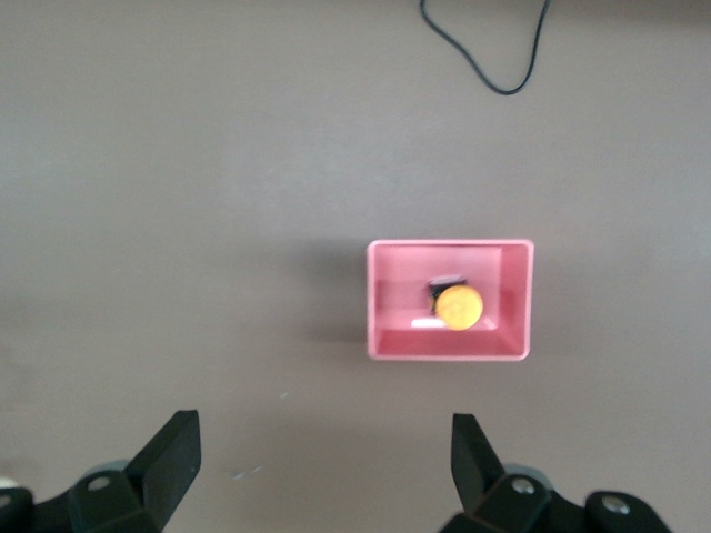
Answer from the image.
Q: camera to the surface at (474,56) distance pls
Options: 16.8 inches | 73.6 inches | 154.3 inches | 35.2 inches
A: 16.8 inches
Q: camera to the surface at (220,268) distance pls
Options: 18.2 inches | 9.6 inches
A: 18.2 inches
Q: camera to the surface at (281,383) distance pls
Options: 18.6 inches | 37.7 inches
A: 18.6 inches
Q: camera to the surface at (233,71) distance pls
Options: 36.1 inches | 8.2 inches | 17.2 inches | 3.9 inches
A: 17.2 inches
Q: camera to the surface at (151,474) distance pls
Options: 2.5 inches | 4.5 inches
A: 4.5 inches
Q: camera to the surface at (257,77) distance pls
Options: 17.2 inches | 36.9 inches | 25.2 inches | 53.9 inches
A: 17.2 inches
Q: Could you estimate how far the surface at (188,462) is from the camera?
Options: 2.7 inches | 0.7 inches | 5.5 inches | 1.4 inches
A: 5.5 inches
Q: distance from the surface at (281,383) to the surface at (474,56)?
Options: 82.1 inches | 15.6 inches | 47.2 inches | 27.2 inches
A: 15.6 inches
